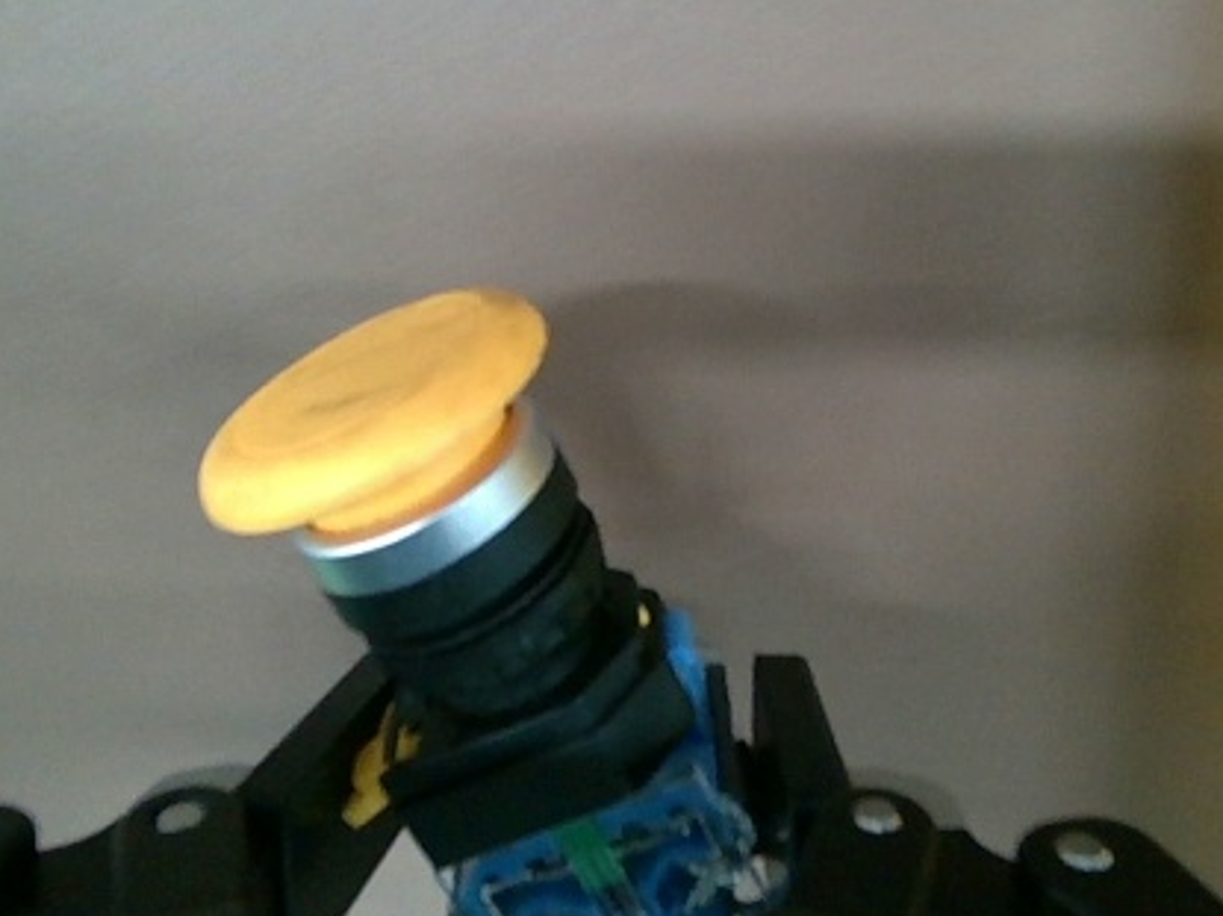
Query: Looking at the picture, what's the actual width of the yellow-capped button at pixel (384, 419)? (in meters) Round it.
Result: 0.04 m
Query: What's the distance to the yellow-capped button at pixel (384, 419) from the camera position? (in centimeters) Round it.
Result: 12 cm
